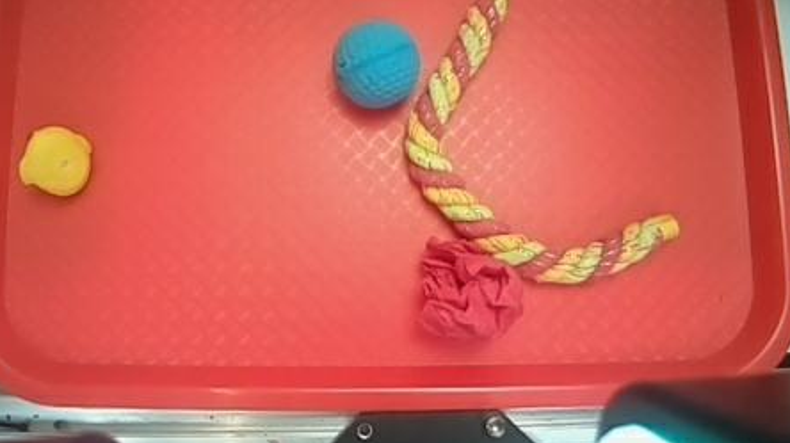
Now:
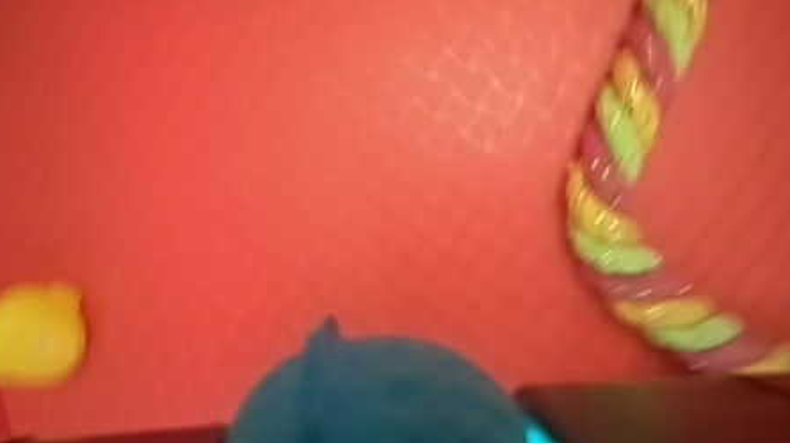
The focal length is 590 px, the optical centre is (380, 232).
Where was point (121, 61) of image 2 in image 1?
[162, 10]
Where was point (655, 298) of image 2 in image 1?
[447, 186]
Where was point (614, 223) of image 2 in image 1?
[431, 142]
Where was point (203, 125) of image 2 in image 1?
[204, 55]
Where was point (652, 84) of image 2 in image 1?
[457, 74]
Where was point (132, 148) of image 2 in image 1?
[155, 60]
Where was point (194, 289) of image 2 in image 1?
[174, 150]
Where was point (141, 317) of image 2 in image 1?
[133, 164]
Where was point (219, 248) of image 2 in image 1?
[197, 128]
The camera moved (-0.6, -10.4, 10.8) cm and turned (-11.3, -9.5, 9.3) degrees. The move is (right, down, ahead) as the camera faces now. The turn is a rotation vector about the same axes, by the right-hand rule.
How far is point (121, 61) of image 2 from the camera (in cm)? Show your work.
Same point in image 1: (162, 10)
Lens distortion: small
Corrected for the turn = (162, 10) rotated by (11.3, 9.5, -9.3) degrees = (210, -85)
Parallax in y = -85 - 61 = -146 px
Pixels from centre = -85 - 232 = -317 px
Depth = (focal length · move down - pixels from centre · move ahead) / parallax = (590 · (-10.4) - (-317) · 10.8) / (-146) = (-6136 - (-3423.6)) / (-146) = -2712.4 / (-146) = 18.6 cm
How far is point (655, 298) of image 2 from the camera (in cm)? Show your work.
Same point in image 1: (447, 186)
Lens distortion: small
Corrected for the turn = (447, 186) rotated by (11.3, 9.5, -9.3) degrees = (534, 43)
Parallax in y = 43 - 298 = -255 px
Pixels from centre = 43 - 232 = -189 px
Depth = (focal length · move down - pixels from centre · move ahead) / parallax = (590 · (-10.4) - (-189) · 10.8) / (-255) = (-6136 - (-2041.2)) / (-255) = -4094.8 / (-255) = 16.1 cm
